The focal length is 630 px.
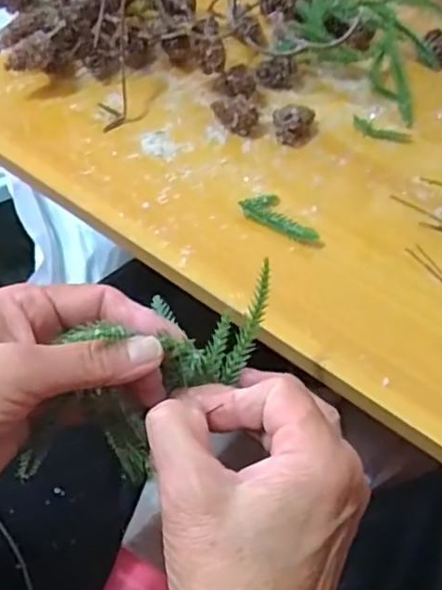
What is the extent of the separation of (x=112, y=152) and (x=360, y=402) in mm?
247

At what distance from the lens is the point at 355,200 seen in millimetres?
429

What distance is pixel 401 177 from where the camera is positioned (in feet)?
1.454

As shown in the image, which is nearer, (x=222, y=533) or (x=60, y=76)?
(x=222, y=533)

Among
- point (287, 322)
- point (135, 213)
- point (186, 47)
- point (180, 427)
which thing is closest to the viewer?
point (180, 427)

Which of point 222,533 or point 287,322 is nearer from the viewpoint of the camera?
point 222,533

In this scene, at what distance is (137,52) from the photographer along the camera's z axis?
50.1 centimetres

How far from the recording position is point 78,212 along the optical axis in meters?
0.423

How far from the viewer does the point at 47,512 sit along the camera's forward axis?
0.397 meters

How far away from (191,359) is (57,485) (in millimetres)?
189

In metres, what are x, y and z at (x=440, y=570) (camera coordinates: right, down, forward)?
(0.138, 0.174, 0.390)

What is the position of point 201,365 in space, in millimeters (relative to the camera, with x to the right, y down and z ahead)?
(-9, 31, 275)

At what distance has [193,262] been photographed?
0.392m

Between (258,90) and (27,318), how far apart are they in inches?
11.90

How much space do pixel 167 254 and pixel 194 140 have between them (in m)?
0.111

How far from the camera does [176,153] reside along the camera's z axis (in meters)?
0.450

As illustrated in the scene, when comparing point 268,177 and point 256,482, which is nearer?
point 256,482

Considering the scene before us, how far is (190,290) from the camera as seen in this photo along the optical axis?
0.383 meters

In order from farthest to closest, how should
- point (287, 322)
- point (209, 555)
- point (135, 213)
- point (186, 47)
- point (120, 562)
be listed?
point (186, 47) → point (120, 562) → point (135, 213) → point (287, 322) → point (209, 555)

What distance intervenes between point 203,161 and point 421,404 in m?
0.222

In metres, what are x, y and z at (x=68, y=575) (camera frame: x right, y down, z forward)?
(-0.100, 0.183, 0.400)

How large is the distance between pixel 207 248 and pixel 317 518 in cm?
21.9

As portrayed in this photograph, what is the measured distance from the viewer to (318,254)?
0.400 metres
